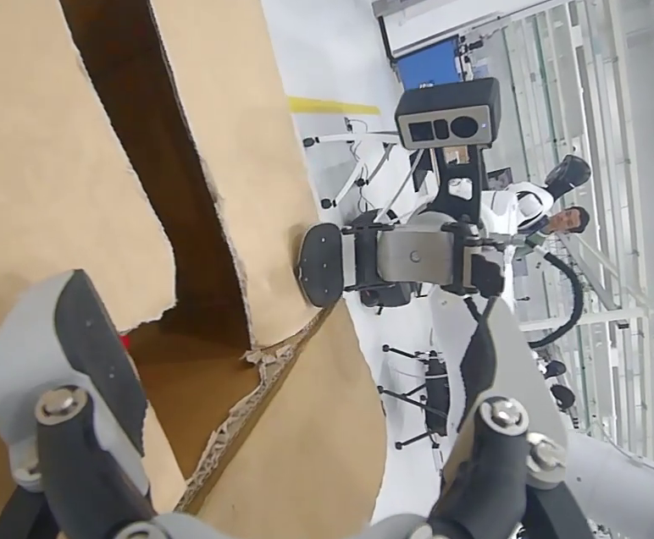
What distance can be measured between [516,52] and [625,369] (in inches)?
202.21

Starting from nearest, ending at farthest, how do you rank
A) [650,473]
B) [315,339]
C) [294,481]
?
1. [294,481]
2. [315,339]
3. [650,473]

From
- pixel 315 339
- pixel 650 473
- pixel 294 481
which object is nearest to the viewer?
pixel 294 481

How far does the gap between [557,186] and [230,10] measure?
9.326 feet

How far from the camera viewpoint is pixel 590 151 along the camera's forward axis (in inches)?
260.73

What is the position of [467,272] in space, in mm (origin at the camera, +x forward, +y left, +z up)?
(277, -92, -2)

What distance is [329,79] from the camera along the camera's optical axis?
11.087ft

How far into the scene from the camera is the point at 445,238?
281mm

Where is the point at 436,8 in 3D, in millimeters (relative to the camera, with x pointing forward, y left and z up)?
(5691, -1490, 3567)

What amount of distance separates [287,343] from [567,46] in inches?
308.03

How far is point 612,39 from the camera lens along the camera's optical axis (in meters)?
6.197

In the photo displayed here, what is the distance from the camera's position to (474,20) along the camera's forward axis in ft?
18.483

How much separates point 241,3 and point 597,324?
7397 mm

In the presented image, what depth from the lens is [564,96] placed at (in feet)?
21.197

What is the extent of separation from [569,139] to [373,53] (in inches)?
139.91

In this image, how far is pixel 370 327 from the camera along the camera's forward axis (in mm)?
3303

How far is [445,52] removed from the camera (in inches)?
242.84

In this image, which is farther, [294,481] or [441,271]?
[441,271]

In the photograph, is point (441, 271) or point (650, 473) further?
point (650, 473)

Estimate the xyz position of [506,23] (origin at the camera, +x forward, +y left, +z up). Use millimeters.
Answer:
(5846, -2488, 3440)

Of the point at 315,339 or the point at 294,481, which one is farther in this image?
the point at 315,339

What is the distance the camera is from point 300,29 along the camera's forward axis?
9.700ft
